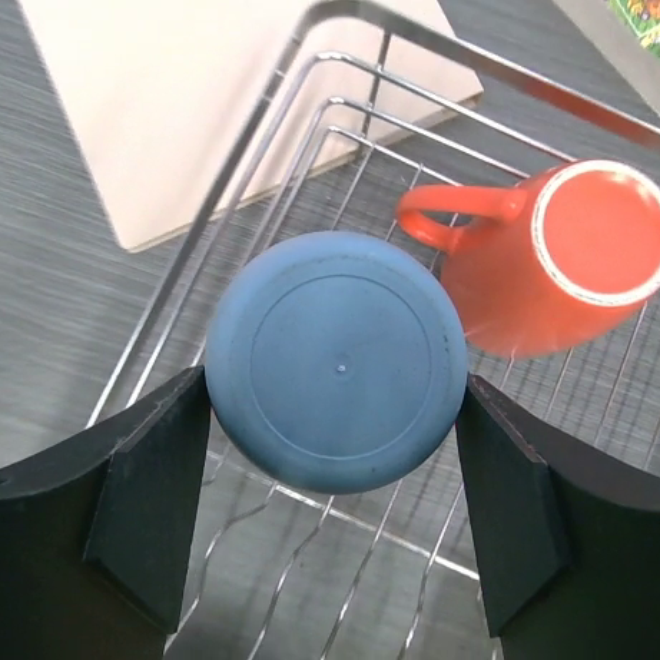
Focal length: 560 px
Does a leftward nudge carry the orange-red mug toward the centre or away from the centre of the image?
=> toward the centre
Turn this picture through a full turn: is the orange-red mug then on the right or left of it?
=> right
